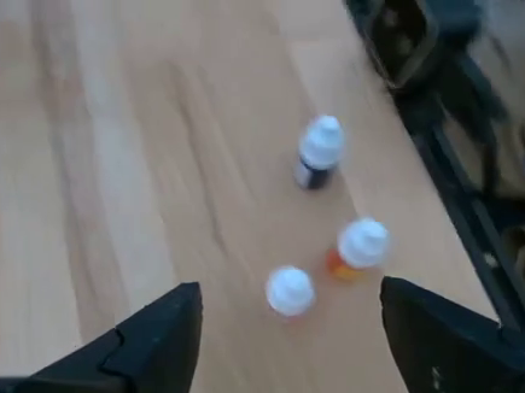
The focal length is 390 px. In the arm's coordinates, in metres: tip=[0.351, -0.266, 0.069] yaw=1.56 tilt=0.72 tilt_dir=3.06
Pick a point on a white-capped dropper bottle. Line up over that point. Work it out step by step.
White-capped dropper bottle: pixel (320, 146)
Where the gripper would land: (276, 306)
Gap right in the image: about 0.018 m
Gap up in the image: about 0.062 m
Image right, in the arm's axes = (cos(yaw), sin(yaw)) = (cos(1.56), sin(1.56)) = (0.011, 1.000)
Image up, in the arm's axes = (-sin(yaw), cos(yaw)) = (-1.000, 0.011)
Move = gap right * image right + gap up * image up = 0.018 * (0.011, 1.000) + 0.062 * (-1.000, 0.011) = (-0.062, 0.019) m
New position = tip + move = (0.351, -0.266) + (-0.062, 0.019) = (0.289, -0.247) m
Length of the move = sqrt((-0.062)^2 + 0.019^2) = 0.065 m
Lined up already (within 0.02 m)? 0.065 >= 0.02, so no
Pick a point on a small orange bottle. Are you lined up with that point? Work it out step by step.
Small orange bottle: pixel (359, 253)
Where the gripper would land: (276, 306)
Gap right in the image: about 0.032 m
Gap up in the image: about 0.019 m
Image right, in the arm's axes = (cos(yaw), sin(yaw)) = (cos(1.56), sin(1.56)) = (0.011, 1.000)
Image up, in the arm's axes = (-sin(yaw), cos(yaw)) = (-1.000, 0.011)
Move = gap right * image right + gap up * image up = 0.032 * (0.011, 1.000) + 0.019 * (-1.000, 0.011) = (-0.019, 0.032) m
New position = tip + move = (0.351, -0.266) + (-0.019, 0.032) = (0.332, -0.234) m
Length of the move = sqrt((-0.019)^2 + 0.032^2) = 0.037 m
Lined up (within 0.02 m)? 0.037 >= 0.02, so no
